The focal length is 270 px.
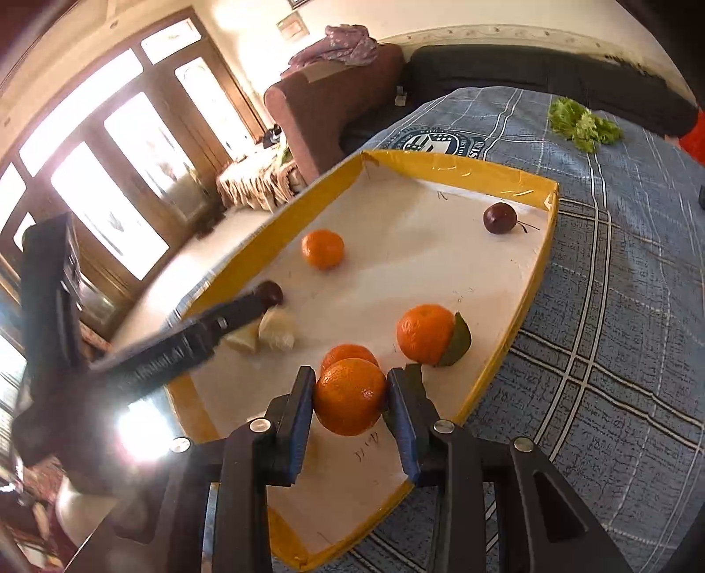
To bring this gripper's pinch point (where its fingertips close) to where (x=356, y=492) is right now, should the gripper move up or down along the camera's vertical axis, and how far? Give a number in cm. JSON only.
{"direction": "down", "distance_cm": 7.0}

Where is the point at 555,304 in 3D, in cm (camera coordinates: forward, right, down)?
(14.8, 14.4, 0.0)

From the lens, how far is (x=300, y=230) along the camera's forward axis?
0.281m

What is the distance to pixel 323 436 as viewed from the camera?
0.155 metres

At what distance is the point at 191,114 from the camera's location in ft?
6.569

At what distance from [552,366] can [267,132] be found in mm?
2736

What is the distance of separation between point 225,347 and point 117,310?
3117 mm

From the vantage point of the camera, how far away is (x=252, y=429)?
7.6 cm

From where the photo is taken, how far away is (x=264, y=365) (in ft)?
0.666

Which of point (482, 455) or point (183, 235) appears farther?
point (183, 235)

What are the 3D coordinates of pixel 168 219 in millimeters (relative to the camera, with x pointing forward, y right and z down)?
(2352, -1949, -921)

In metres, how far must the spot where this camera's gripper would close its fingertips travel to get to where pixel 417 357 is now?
0.043

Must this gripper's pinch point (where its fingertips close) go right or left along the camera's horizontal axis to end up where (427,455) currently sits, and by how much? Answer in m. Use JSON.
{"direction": "right", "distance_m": 0.023}

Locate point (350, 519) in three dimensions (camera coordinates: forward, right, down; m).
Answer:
(0.117, 0.002, 0.121)

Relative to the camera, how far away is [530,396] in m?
0.125

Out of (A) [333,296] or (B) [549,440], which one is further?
(A) [333,296]

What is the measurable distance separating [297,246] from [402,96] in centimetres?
149.3

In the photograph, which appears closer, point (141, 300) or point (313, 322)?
point (313, 322)

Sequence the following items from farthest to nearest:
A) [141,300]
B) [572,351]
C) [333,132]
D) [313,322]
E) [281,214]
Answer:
[141,300] → [333,132] → [281,214] → [313,322] → [572,351]

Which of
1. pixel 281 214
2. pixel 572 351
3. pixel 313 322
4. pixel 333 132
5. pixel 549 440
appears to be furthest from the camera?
pixel 333 132

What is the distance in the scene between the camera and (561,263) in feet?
0.530

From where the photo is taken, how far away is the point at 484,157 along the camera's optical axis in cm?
26.3

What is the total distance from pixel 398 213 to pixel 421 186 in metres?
0.049

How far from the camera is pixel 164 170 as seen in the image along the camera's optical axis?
2111mm

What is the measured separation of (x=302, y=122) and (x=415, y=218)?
1.149 m

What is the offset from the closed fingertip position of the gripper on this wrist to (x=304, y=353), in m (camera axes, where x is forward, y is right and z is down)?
(0.068, -0.034, 0.000)

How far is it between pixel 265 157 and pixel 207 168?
1.144 meters
